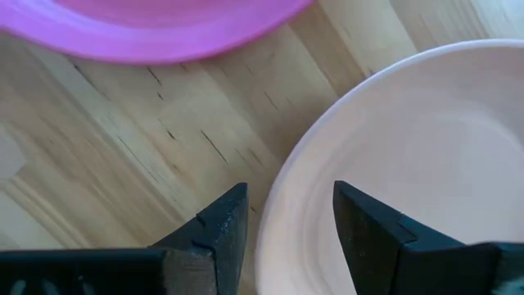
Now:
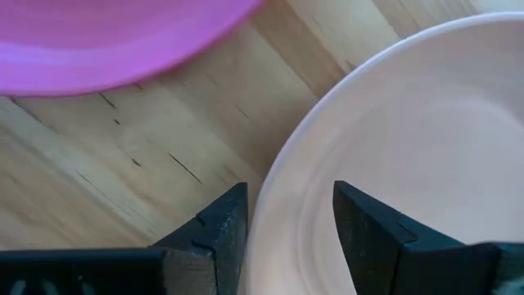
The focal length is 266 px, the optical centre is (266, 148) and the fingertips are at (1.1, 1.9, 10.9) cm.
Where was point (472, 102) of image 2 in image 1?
[475, 117]
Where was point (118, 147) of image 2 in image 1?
[158, 119]
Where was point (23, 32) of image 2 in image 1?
[97, 7]
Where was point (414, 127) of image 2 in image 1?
[422, 133]
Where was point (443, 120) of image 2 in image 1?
[449, 129]
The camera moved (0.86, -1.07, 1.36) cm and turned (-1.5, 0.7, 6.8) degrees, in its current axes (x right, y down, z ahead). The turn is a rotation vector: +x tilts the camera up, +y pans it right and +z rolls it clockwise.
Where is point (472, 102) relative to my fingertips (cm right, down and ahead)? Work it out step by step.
Same point in image 1: (475, 117)
Lens distortion: small
Corrected for the turn = (475, 117) rotated by (1.5, -0.7, -6.8) degrees = (465, 86)
Disparity in y = 86 - 102 = -16 px
Pixels from centre = 86 - 148 = -62 px
Depth = (focal length · move down - pixels from centre · move ahead) / disparity = (266 · (-1.07) - (-62) · 1.36) / (-16) = (-284.62 - (-84.32)) / (-16) = -200.3 / (-16) = 12.5 cm
Right of the camera = (x - centre x) · depth / focal length = (472 - 266) · 12.5 / 266 = 9.7 cm
Down from the camera = (y - centre y) · depth / focal length = (102 - 148) · 12.5 / 266 = -2.2 cm
Offset = (right, down, depth) - fingertips = (9.7, -2.2, 12.5) - (1.1, 1.9, 10.9) = (8.6, -4.1, 1.6) cm
Would closing now pinch that exact spot? no
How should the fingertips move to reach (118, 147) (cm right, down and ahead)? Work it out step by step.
Same point in image 1: (158, 119)
Lens distortion: small
Corrected for the turn = (158, 119) rotated by (1.5, -0.7, -6.8) degrees = (151, 125)
Disparity in x = 151 - 118 = 33 px
Pixels from centre = 151 - 266 = -115 px
Depth = (focal length · move right - pixels from centre · move ahead) / disparity = (266 · 0.86 - (-115) · 1.36) / 33 = (228.76 - (-156.4)) / 33 = 385.16 / 33 = 11.7 cm
Right of the camera = (x - centre x) · depth / focal length = (118 - 266) · 11.7 / 266 = -6.5 cm
Down from the camera = (y - centre y) · depth / focal length = (147 - 148) · 11.7 / 266 = 0.0 cm
Offset = (right, down, depth) - fingertips = (-6.5, 0.0, 11.7) - (1.1, 1.9, 10.9) = (-7.6, -1.9, 0.8) cm
Would closing now pinch that exact spot? no
